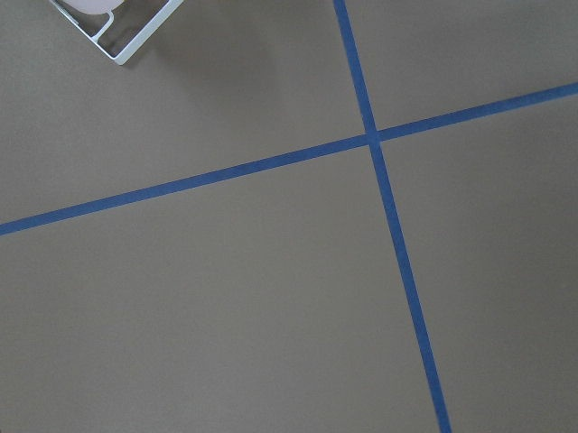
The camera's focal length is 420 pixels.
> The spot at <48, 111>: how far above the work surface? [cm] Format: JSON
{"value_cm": 0}
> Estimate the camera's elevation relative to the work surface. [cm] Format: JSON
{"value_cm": 37}
